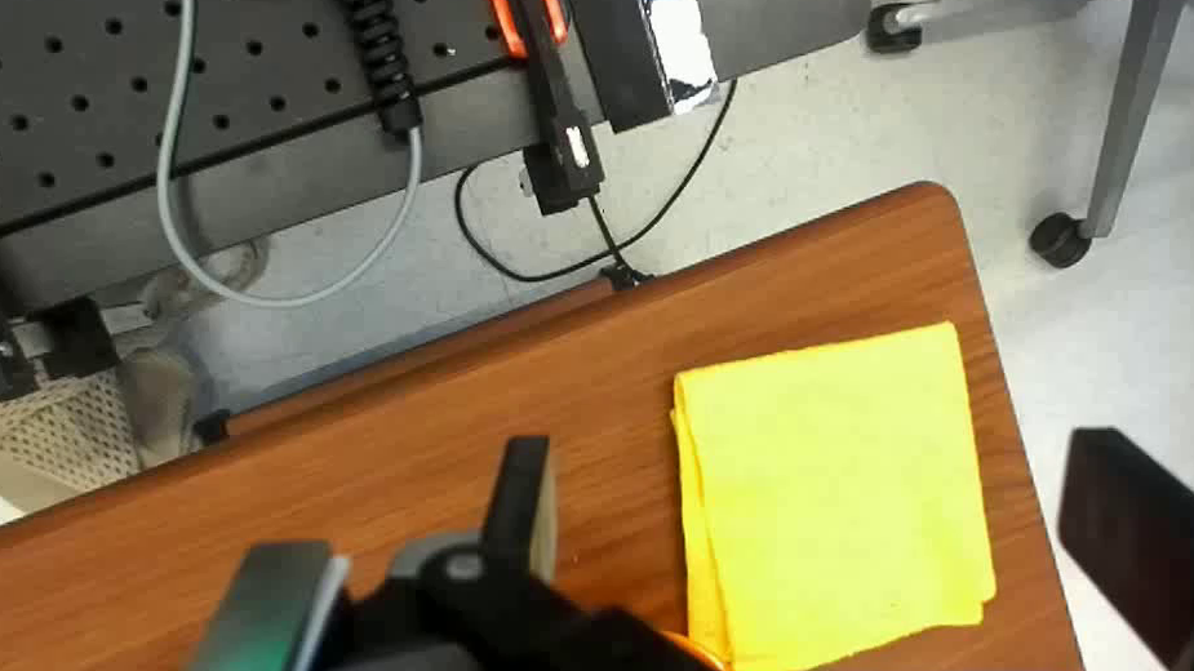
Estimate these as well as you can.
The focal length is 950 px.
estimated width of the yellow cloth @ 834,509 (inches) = 6
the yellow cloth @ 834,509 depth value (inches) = 18
